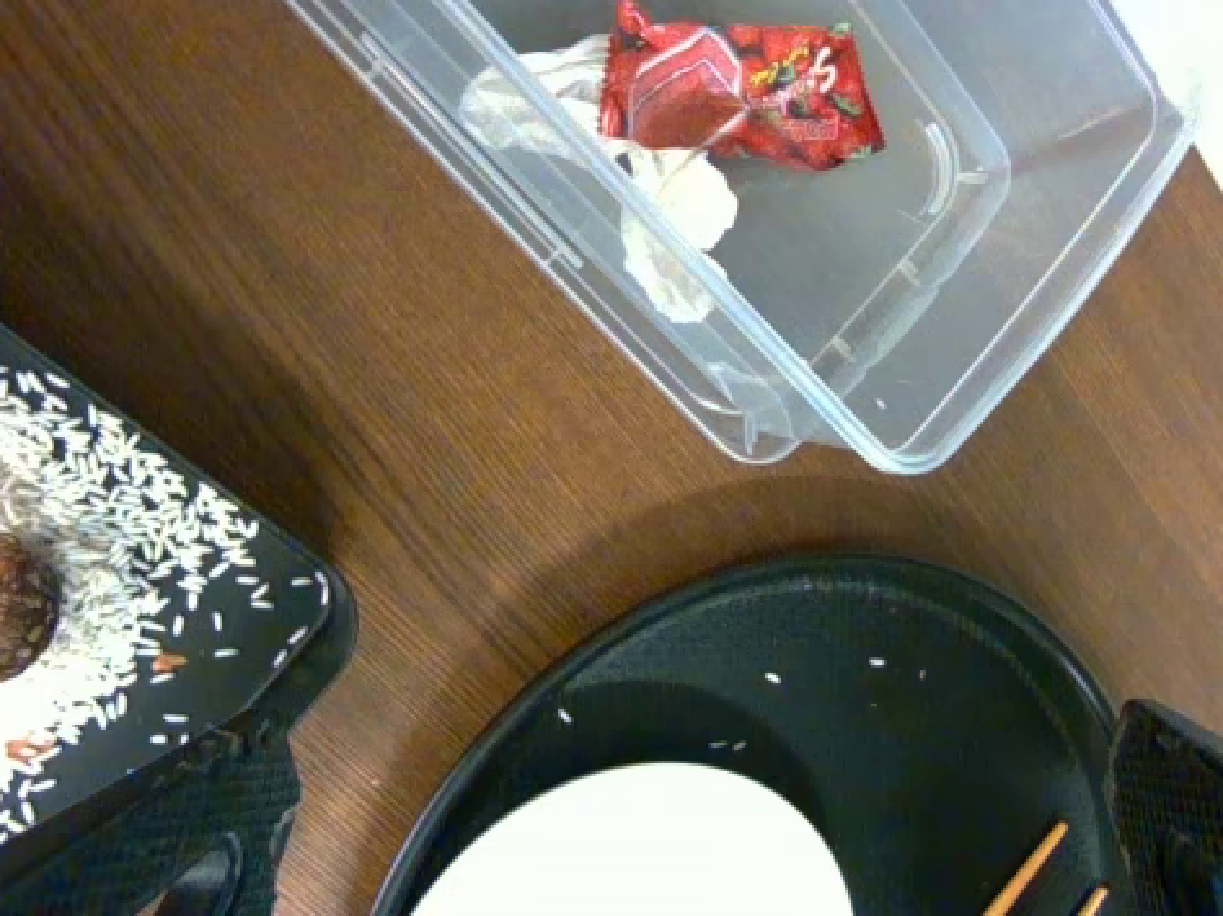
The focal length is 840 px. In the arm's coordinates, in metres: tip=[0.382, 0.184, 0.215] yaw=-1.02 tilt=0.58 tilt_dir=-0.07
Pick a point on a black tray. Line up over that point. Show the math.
Black tray: at (151, 803)
Spot straight below the gripper: (486, 547)
Gap right in the image ~ -0.053 m
Gap up in the image ~ 0.002 m
Image right, in the arm's axes = (cos(yaw), sin(yaw)) = (cos(-1.02), sin(-1.02)) = (0.523, -0.852)
Image up, in the arm's axes = (-sin(yaw), cos(yaw)) = (0.852, 0.523)
Move = gap right * image right + gap up * image up = -0.053 * (0.523, -0.852) + 0.002 * (0.852, 0.523) = (-0.026, 0.046) m
Target = tip + move = (0.382, 0.184) + (-0.026, 0.046) = (0.356, 0.230) m
Distance to move = sqrt((-0.026)**2 + 0.046**2) = 0.053 m
Lined up before moving (within 0.02 m)? 0.053 >= 0.02, so no
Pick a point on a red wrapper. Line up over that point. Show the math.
Red wrapper: at (743, 89)
Spot straight below the gripper: (486, 547)
Gap right in the image ~ 0.086 m
Gap up in the image ~ 0.168 m
Image right, in the arm's axes = (cos(yaw), sin(yaw)) = (cos(-1.02), sin(-1.02)) = (0.523, -0.852)
Image up, in the arm's axes = (-sin(yaw), cos(yaw)) = (0.852, 0.523)
Move = gap right * image right + gap up * image up = 0.086 * (0.523, -0.852) + 0.168 * (0.852, 0.523) = (0.188, 0.015) m
Target = tip + move = (0.382, 0.184) + (0.188, 0.015) = (0.570, 0.199) m
Distance to move = sqrt(0.188**2 + 0.015**2) = 0.189 m
Lined up before moving (within 0.02 m)? 0.189 >= 0.02, so no
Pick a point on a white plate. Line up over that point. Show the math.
White plate: at (663, 839)
Spot straight below the gripper: (486, 547)
Gap right in the image ~ 0.067 m
Gap up in the image ~ -0.115 m
Image right, in the arm's axes = (cos(yaw), sin(yaw)) = (cos(-1.02), sin(-1.02)) = (0.523, -0.852)
Image up, in the arm's axes = (-sin(yaw), cos(yaw)) = (0.852, 0.523)
Move = gap right * image right + gap up * image up = 0.067 * (0.523, -0.852) + (-0.115) * (0.852, 0.523) = (-0.063, -0.117) m
Target = tip + move = (0.382, 0.184) + (-0.063, -0.117) = (0.319, 0.067) m
Distance to move = sqrt((-0.063)**2 + (-0.117)**2) = 0.133 m
Lined up before moving (within 0.02 m)? 0.133 >= 0.02, so no
